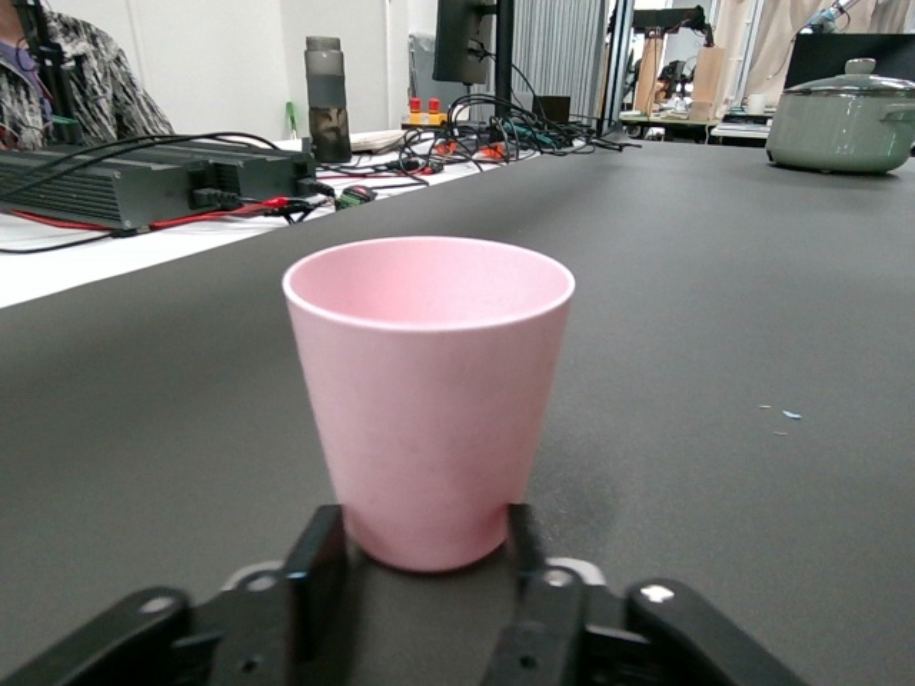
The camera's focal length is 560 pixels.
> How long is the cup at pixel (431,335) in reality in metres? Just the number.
0.097
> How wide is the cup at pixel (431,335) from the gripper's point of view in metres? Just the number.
0.060
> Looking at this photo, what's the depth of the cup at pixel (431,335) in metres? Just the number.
0.113
